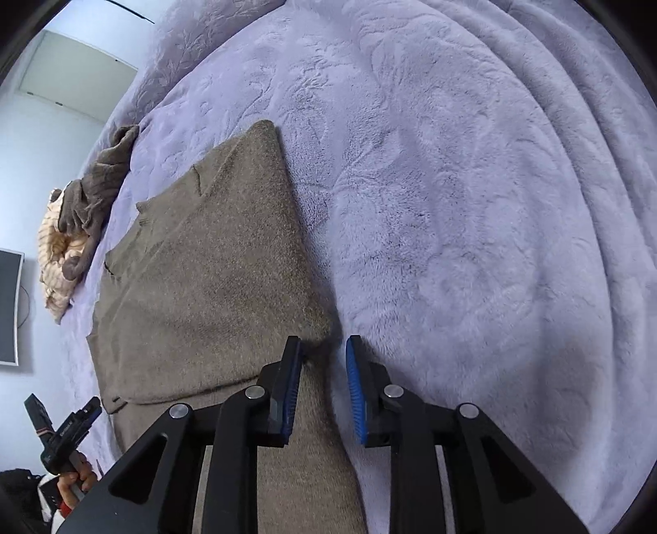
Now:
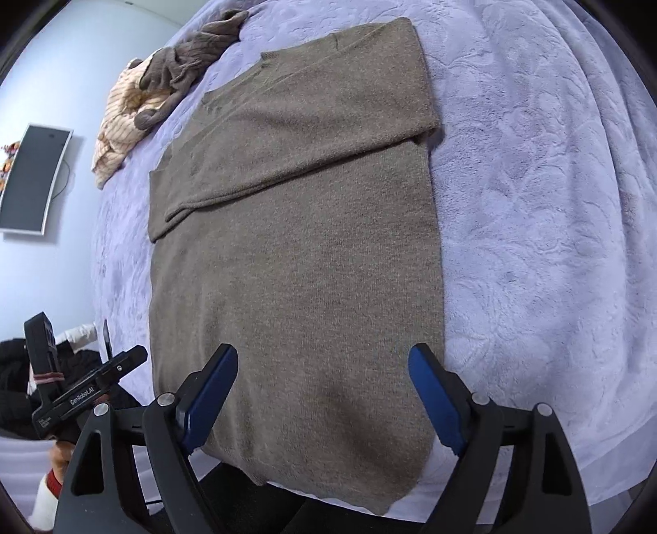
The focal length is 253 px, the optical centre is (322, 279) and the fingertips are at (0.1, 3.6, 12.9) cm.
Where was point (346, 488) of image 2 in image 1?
out of view
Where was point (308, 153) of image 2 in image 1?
[196, 372]
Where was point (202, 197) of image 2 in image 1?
[130, 396]
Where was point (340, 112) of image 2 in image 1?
[211, 316]
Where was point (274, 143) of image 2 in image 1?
[166, 350]
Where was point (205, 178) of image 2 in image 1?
[125, 375]
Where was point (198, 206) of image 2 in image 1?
[130, 402]
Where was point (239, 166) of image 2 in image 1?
[147, 370]
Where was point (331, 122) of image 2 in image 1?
[206, 331]
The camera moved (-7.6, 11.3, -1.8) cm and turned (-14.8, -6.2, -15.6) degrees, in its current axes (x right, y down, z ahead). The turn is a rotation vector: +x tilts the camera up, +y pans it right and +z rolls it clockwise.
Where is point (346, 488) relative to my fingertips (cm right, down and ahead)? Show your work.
Match in image 1: out of view, so can't triangulate
Depth by eye ≈ 15.7 cm
Right of the camera ≈ 2.0 cm
Down from the camera ≈ 17.5 cm
Offset = (right, down, depth) - fingertips = (2.0, 17.5, 15.7) - (0.1, 3.6, 12.9) = (1.9, 13.9, 2.8) cm
Between the fingers? no
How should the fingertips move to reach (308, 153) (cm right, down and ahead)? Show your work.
Match in image 1: (196, 372)
Lens distortion: too large to triangulate
Depth by eye ≈ 20.5 cm
Right of the camera ≈ -1.3 cm
Down from the camera ≈ -11.2 cm
Offset = (right, down, depth) - fingertips = (-1.3, -11.2, 20.5) - (0.1, 3.6, 12.9) = (-1.4, -14.8, 7.6) cm
Between the fingers? no
